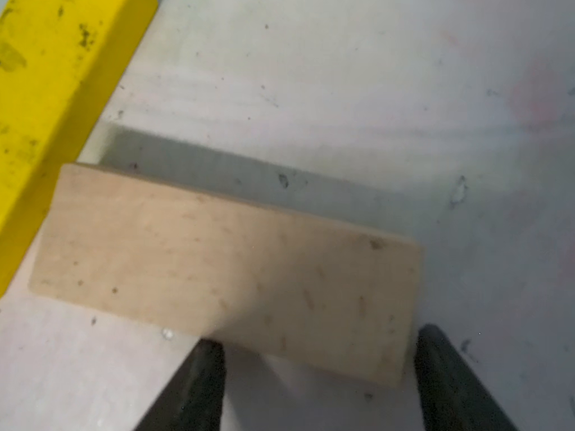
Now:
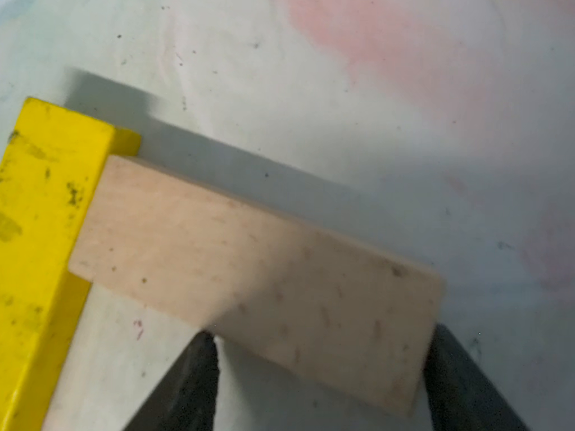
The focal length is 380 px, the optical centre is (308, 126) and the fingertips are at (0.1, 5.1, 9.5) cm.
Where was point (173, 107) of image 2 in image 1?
out of view
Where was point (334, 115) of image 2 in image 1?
out of view
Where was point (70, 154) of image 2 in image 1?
out of view
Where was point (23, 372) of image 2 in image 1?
[11, 201]
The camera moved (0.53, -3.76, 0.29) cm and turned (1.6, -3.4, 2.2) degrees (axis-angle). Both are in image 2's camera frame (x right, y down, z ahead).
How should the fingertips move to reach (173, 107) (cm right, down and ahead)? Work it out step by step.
In image 1: out of view, so can't triangulate
Estimated depth ≈ 11.8 cm
Right of the camera = (x − centre x) × depth / focal length = (173 − 308) × 11.8 / 380 = -4.2 cm
Down from the camera = (y − centre y) × depth / focal length = (107 − 126) × 11.8 / 380 = -0.6 cm
From the fingertips = (right, down, depth) − fingertips = (-4.2, -0.6, 11.8) − (0.1, 5.1, 9.5) = (-4.3, -5.7, 2.3) cm
Between the fingers? no
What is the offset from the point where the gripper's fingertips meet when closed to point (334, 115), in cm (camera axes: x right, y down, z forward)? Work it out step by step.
In image 1: out of view, so can't triangulate
Estimated depth ≈ 11.1 cm
Right of the camera = (x − centre x) × depth / focal length = (334 − 308) × 11.1 / 380 = 0.8 cm
Down from the camera = (y − centre y) × depth / focal length = (115 − 126) × 11.1 / 380 = -0.3 cm
From the fingertips = (right, down, depth) − fingertips = (0.8, -0.3, 11.1) − (0.1, 5.1, 9.5) = (0.7, -5.4, 1.6) cm
Between the fingers? no
